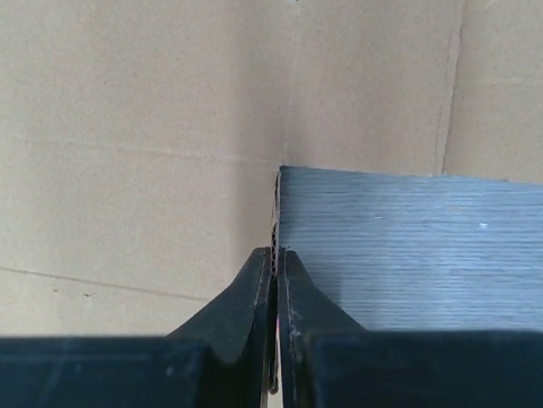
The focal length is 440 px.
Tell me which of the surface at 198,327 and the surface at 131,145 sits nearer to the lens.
the surface at 198,327

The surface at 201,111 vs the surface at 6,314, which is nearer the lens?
the surface at 201,111

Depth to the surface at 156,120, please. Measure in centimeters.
17.0 centimetres

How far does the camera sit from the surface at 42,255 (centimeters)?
19.2 centimetres

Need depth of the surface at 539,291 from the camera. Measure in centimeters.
20.3 centimetres

